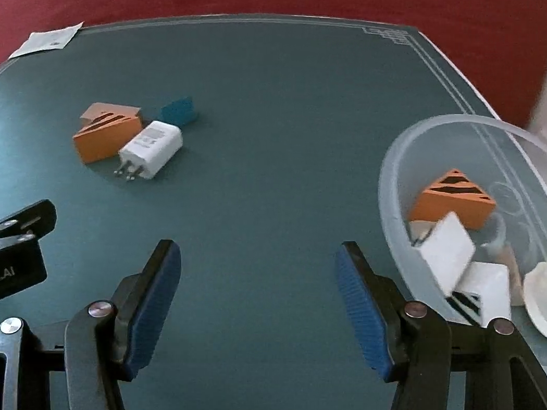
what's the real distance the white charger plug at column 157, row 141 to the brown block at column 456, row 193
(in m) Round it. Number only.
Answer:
0.21
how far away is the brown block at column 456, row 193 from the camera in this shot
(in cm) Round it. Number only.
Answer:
17
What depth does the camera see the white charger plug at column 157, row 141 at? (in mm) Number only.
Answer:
228
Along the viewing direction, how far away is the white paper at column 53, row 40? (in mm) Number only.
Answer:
479
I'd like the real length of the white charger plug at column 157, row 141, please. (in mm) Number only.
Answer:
55
